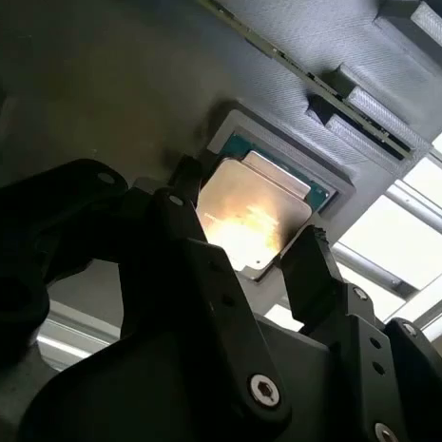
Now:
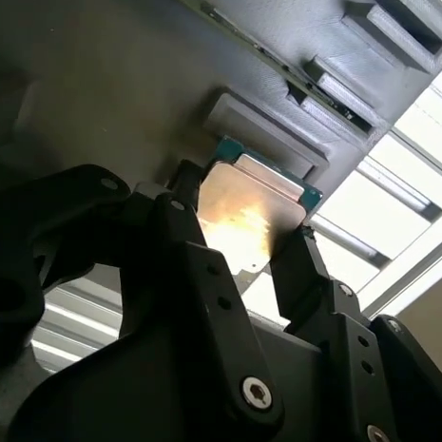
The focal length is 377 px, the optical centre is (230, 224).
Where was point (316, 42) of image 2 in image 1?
[342, 47]
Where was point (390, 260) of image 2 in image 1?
[417, 291]
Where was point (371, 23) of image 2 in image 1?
[414, 25]
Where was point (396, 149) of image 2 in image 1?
[431, 170]
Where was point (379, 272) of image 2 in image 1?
[405, 303]
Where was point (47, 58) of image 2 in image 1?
[24, 67]
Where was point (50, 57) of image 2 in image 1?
[28, 66]
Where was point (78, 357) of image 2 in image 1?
hidden
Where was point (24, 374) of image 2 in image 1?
on the gripper
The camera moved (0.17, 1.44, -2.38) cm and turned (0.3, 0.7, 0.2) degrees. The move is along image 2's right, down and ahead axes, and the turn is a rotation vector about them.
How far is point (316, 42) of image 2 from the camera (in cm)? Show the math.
Same point in image 1: (342, 47)
Lens distortion: small
Corrected for the turn = (342, 47) rotated by (-0.3, -0.7, -0.2) degrees = (336, 50)
Parallax in x = 336 − 316 = 20 px
Pixels from centre = 336 − 230 = 106 px
Depth = (focal length × move right − pixels from centre × move ahead) ÷ parallax = (377 × 0.17 − 106 × (-2.38)) ÷ 20 = (64.09 − (-252.28)) ÷ 20 = 316.37 ÷ 20 = 15.8 cm
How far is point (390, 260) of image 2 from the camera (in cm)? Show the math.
Same point in image 1: (417, 291)
Lens distortion: small
Corrected for the turn = (417, 291) rotated by (-0.3, -0.7, -0.2) degrees = (412, 292)
Parallax in y = 292 − 260 = 32 px
Pixels from centre = 292 − 224 = 68 px
Depth = (focal length × move down − pixels from centre × move ahead) ÷ parallax = (377 × 1.44 − 68 × (-2.38)) ÷ 32 = (542.88 − (-161.84)) ÷ 32 = 704.72 ÷ 32 = 22.0 cm
